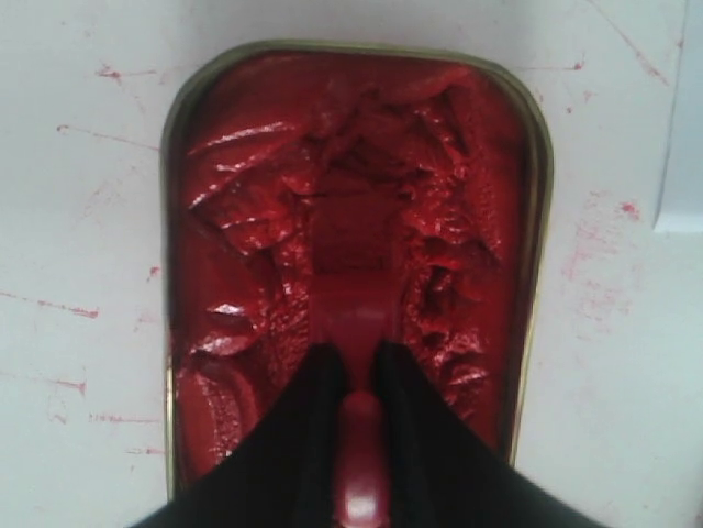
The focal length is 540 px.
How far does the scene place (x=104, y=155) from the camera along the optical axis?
0.436 feet

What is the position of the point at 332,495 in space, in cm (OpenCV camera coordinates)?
(-0.3, 4.7, 10.1)

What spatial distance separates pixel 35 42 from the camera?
0.126 meters

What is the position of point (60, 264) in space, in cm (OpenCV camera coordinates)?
(-7.4, 0.6, 14.0)

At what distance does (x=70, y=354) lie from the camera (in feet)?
0.480

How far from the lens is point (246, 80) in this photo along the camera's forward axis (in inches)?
4.48

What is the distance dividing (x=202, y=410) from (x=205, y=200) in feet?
0.160

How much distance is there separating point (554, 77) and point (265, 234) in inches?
3.09

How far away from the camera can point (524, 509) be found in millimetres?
62

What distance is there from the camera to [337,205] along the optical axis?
13.1 centimetres

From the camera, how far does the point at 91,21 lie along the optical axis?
0.410 feet

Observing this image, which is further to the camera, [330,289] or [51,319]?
[51,319]

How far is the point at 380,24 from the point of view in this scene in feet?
0.414

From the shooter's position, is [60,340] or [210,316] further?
[60,340]

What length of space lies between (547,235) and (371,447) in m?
0.073

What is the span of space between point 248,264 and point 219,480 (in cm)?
6.2

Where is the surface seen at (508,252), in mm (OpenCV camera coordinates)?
(37, 3, 127)

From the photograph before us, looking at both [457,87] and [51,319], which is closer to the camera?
[457,87]

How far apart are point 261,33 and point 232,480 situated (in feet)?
0.317

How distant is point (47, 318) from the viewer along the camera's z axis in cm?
14.4

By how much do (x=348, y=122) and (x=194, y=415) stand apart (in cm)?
7.6
